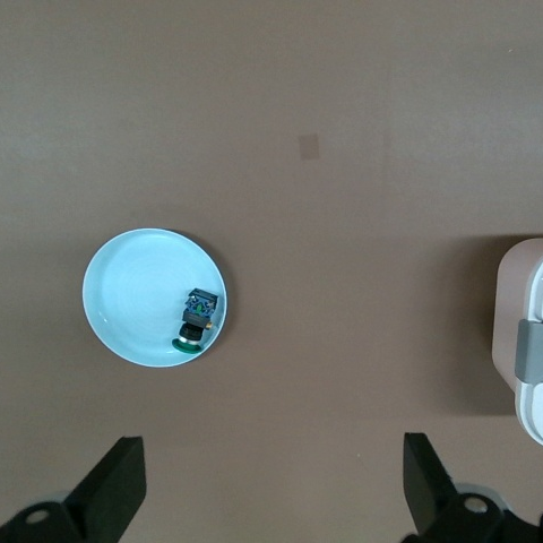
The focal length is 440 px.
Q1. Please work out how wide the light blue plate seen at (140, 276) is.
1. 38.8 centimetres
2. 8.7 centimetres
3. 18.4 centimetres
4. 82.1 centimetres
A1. 3

